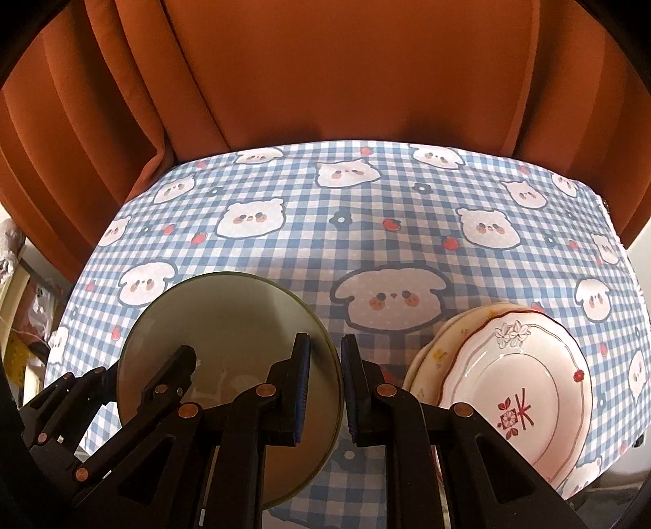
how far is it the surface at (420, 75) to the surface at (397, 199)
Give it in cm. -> 23.7 cm
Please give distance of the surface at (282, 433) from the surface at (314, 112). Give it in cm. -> 47.6 cm
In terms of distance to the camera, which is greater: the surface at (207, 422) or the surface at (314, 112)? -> The surface at (314, 112)
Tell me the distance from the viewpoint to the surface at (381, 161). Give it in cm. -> 39.0 cm
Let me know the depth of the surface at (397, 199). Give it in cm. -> 33.1 cm
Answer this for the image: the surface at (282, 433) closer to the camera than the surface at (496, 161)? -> Yes
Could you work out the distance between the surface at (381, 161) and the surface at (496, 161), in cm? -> 24.4 cm
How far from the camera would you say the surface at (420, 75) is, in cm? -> 29.3 cm
